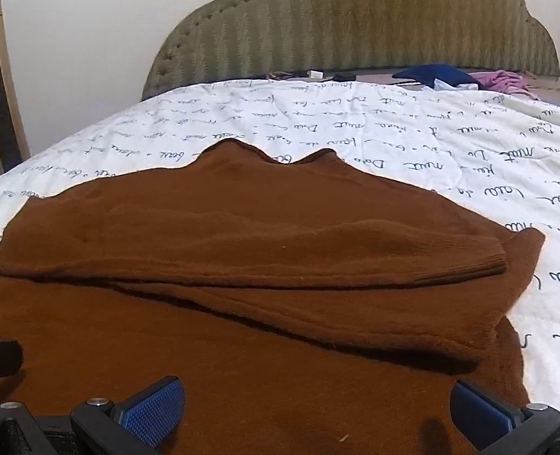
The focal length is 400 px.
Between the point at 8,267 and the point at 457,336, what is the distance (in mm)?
327

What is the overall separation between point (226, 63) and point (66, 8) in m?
0.605

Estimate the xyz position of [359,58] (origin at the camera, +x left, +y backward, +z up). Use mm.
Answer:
(-290, -1440, 663)

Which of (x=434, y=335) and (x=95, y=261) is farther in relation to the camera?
(x=95, y=261)

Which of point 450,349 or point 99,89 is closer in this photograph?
point 450,349

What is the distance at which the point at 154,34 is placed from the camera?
119.9cm

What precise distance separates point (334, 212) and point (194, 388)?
0.622ft

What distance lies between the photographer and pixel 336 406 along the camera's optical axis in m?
0.158

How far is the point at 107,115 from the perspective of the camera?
126.0 cm

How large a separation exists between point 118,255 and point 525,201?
34.5 cm

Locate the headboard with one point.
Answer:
[351, 16]

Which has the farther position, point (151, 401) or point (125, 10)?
point (125, 10)

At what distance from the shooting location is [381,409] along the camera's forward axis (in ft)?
0.503

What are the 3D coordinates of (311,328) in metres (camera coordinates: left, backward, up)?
(-0.015, -0.199, -0.051)

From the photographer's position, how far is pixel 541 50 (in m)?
1.722

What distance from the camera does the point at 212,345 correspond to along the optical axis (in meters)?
0.201

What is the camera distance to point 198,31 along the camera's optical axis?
1.213 meters

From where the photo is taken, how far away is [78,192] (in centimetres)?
40.6
